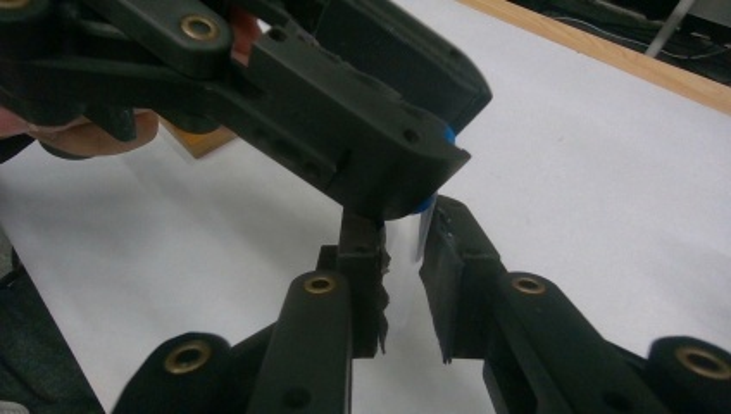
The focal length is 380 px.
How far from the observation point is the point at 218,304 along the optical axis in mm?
217

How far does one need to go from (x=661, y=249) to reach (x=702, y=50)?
190.5cm

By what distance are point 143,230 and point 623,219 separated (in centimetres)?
33.1

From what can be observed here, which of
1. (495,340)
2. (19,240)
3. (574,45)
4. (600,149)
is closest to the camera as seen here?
(495,340)

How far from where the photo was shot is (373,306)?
76 millimetres

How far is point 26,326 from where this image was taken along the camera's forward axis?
0.811 ft

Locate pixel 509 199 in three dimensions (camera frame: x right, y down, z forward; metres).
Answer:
(0.106, -0.005, 0.274)

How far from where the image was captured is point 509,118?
33.2cm

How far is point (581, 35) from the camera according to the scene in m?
0.469

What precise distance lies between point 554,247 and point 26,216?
13.90 inches

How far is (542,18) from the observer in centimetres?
49.3

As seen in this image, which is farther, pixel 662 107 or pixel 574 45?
pixel 574 45

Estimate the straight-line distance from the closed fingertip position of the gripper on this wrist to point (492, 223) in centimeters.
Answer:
16.8

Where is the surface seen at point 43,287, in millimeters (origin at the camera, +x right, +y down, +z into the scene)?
(-189, 47, 219)

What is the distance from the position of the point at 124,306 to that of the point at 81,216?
0.082m

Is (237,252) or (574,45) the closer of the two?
(237,252)

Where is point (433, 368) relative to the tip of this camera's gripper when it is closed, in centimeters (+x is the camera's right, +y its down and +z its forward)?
(2.8, 8.0, 8.7)

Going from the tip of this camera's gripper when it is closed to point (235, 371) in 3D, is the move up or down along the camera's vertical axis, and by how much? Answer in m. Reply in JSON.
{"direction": "down", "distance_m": 0.020}

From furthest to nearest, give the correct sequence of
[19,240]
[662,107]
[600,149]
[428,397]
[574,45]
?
1. [574,45]
2. [662,107]
3. [600,149]
4. [19,240]
5. [428,397]

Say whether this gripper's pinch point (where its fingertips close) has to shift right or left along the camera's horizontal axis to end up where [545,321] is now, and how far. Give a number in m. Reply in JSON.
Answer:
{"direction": "right", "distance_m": 0.020}

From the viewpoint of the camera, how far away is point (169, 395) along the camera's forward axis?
0.050m

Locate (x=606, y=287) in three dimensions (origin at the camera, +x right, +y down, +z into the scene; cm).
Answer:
(15.1, 5.0, 23.3)

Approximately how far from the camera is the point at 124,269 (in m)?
0.227

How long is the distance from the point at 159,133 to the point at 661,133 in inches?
16.85

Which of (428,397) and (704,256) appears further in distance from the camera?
(704,256)

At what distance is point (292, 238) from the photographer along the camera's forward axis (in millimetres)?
246

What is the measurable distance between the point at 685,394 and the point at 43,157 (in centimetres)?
37.3
